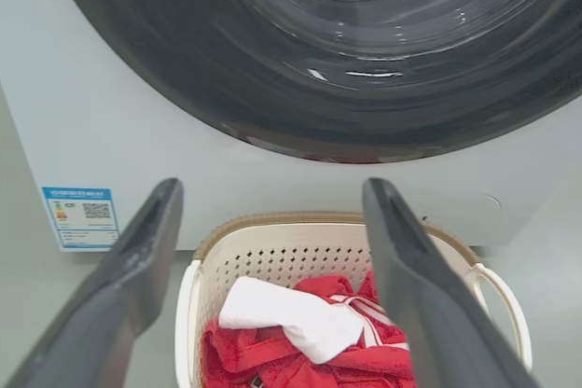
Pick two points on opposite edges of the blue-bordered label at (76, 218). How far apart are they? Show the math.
Actual span ~ 7.8 cm
Opposite edges: (51, 218), (117, 218)
Span in the image = 117 - 51 = 66 px
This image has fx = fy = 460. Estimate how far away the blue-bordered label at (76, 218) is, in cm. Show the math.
Depth = focal length * actual span / span in the image = 460 * 7.8 / 66 = 54.4 cm
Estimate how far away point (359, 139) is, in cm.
42.1
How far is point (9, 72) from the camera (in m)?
0.396
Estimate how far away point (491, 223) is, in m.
0.619
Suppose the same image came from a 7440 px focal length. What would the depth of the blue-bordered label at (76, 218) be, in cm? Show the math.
Depth = focal length * actual span / span in the image = 7440 * 7.8 / 66 = 879.3 cm
